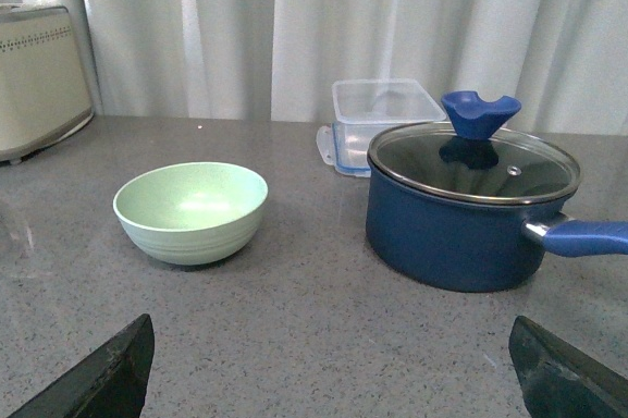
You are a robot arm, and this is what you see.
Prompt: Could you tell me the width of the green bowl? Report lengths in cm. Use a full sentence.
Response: The real width of the green bowl is roughly 12.0 centimetres.

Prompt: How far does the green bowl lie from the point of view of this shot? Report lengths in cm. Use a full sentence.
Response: The depth of the green bowl is 42.8 centimetres.

